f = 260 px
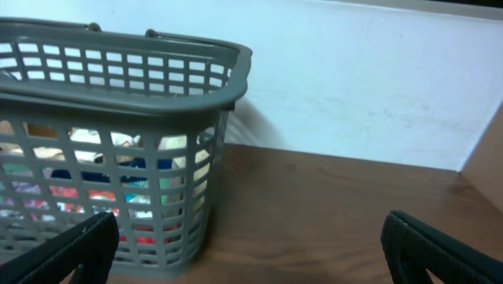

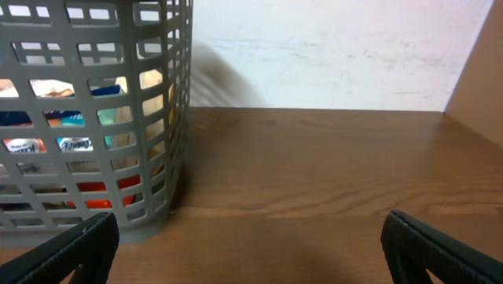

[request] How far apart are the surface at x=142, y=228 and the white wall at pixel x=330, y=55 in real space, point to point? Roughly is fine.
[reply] 51 centimeters
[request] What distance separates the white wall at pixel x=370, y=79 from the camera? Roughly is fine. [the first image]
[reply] 58 centimeters
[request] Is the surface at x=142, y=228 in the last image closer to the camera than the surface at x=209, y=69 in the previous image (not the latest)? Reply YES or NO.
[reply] YES
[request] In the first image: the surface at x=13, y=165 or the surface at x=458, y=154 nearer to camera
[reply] the surface at x=13, y=165
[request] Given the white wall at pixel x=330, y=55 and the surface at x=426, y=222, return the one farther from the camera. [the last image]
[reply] the white wall at pixel x=330, y=55
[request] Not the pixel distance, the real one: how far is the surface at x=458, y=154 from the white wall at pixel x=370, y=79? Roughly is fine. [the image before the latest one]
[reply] 33 centimeters
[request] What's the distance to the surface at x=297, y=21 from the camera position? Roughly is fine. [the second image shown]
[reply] 54 centimeters
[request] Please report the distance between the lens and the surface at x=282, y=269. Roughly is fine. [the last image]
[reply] 27 centimeters
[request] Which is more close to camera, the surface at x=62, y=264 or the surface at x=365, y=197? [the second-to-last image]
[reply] the surface at x=62, y=264
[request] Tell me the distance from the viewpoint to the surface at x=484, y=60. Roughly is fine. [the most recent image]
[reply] 55 centimeters
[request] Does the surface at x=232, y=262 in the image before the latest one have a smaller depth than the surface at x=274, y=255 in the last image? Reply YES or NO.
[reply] NO
